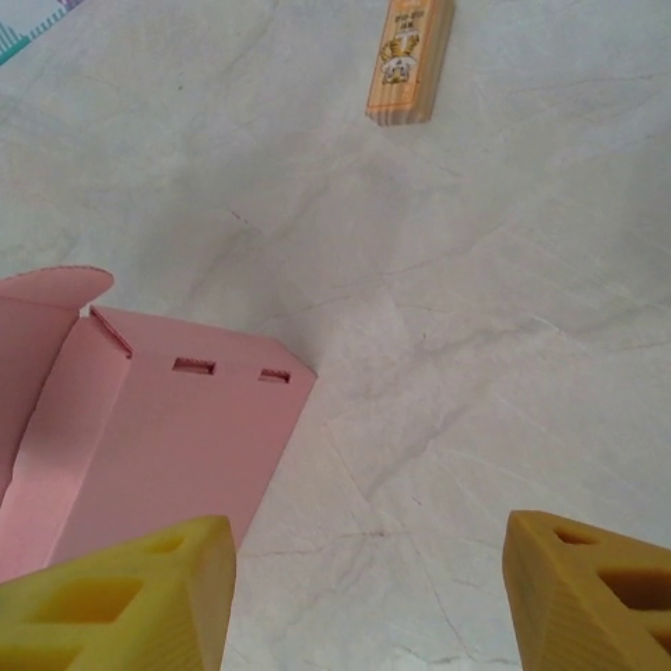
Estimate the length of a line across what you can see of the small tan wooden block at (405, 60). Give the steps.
Physical span ≈ 3.2 cm
Edges: (377, 54), (440, 68)
Span in pixels = √((440 − 377)² + (68 − 54)²) = 65 px
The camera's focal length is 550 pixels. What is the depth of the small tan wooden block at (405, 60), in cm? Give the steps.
Distance from the camera = focal length × physical span ÷ span in pixels = 550 × 3.2 ÷ 65 = 27.1 cm
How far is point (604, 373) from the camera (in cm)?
19.7
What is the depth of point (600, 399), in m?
0.196
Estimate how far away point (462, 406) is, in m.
0.227
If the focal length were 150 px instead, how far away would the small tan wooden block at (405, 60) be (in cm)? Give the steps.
Distance from the camera = focal length × physical span ÷ span in pixels = 150 × 3.2 ÷ 65 = 7.4 cm
